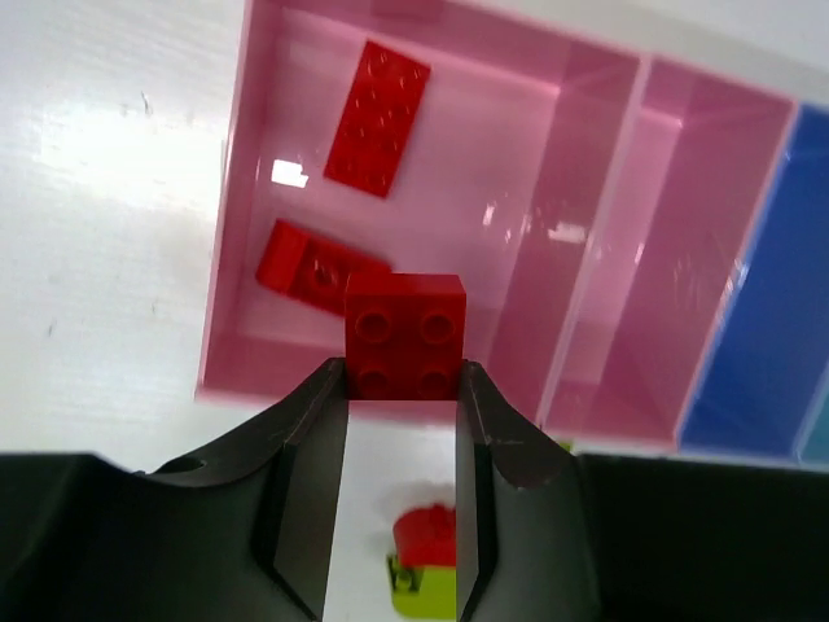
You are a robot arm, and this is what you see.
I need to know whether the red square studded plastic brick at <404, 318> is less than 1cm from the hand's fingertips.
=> No.
